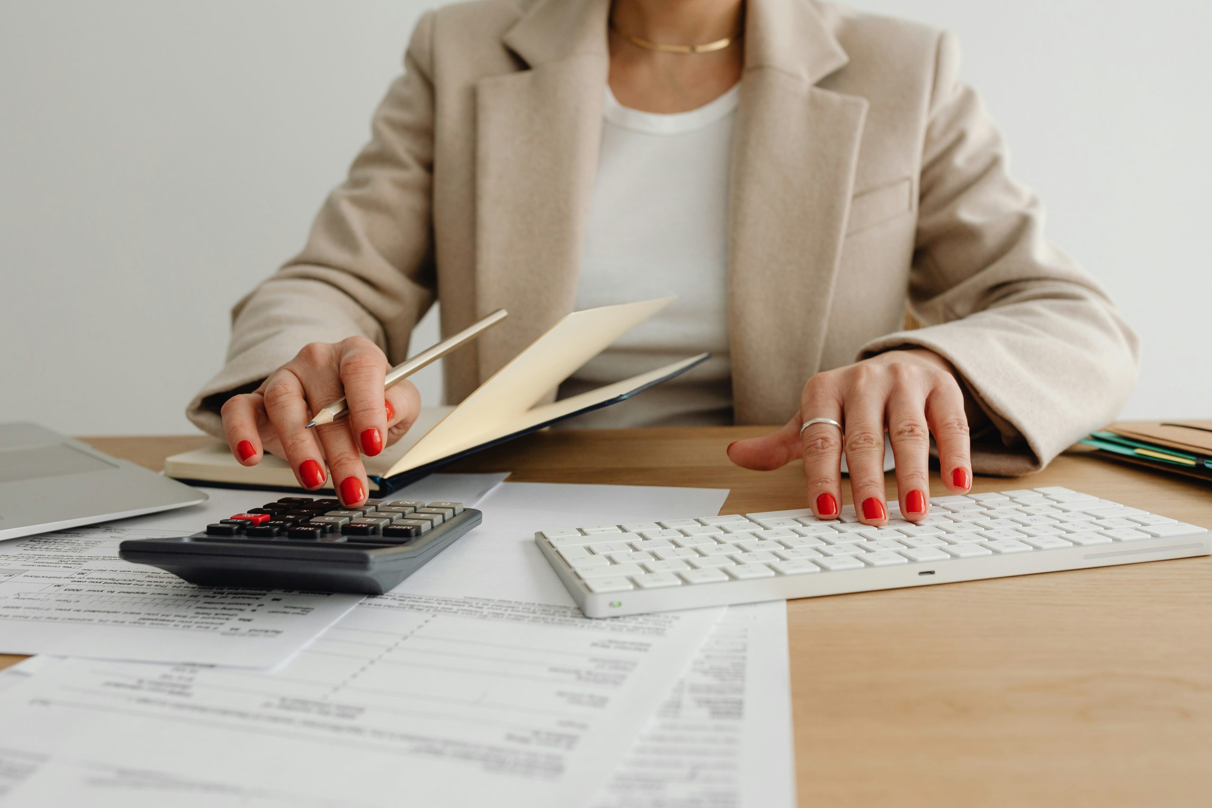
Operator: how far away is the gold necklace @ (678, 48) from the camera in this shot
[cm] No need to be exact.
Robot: 79 centimetres
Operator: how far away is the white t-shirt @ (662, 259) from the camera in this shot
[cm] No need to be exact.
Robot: 77 centimetres
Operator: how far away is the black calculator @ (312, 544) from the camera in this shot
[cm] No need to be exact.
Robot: 33 centimetres
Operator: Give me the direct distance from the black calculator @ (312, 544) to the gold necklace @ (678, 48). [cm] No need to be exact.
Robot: 60 centimetres
